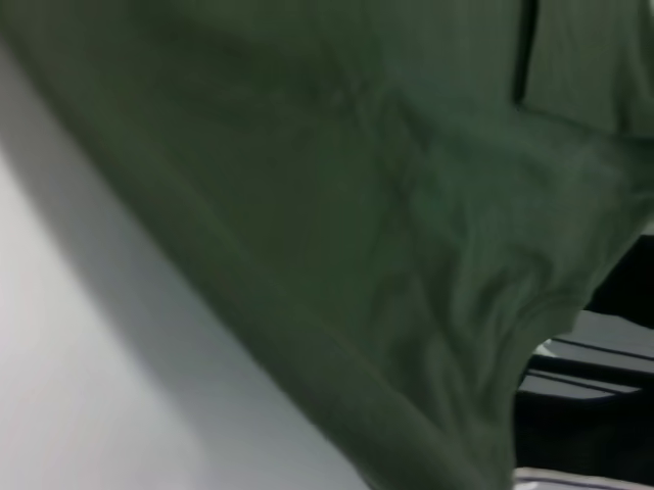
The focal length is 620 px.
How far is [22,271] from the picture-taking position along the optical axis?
0.154 meters

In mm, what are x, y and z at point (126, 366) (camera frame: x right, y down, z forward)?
(-54, 33, 175)

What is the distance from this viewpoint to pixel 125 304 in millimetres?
174

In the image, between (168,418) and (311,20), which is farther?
(311,20)

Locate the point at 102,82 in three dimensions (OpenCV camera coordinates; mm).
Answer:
(-59, -45, 170)

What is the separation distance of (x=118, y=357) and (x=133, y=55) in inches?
3.36

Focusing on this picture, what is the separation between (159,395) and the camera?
0.183 meters

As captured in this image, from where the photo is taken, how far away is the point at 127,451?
176 millimetres

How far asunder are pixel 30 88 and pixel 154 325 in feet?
0.234

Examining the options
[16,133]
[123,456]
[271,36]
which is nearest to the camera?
[16,133]

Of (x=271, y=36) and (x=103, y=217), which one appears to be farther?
(x=271, y=36)

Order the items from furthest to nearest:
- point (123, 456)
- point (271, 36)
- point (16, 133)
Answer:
point (271, 36), point (123, 456), point (16, 133)

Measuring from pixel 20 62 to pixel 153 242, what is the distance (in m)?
0.057

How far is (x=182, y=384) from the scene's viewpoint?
0.189m

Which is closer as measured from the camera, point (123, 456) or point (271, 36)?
point (123, 456)

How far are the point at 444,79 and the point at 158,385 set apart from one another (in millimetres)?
190

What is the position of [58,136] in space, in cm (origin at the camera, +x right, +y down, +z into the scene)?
(-6.6, -2.9, 15.9)

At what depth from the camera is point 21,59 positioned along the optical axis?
15.2 cm

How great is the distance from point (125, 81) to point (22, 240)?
5.4cm

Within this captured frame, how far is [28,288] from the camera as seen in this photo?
15.5cm

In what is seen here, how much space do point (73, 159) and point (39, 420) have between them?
6.7cm

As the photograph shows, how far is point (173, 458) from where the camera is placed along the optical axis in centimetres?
18.7

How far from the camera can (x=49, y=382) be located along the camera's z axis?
0.159 metres
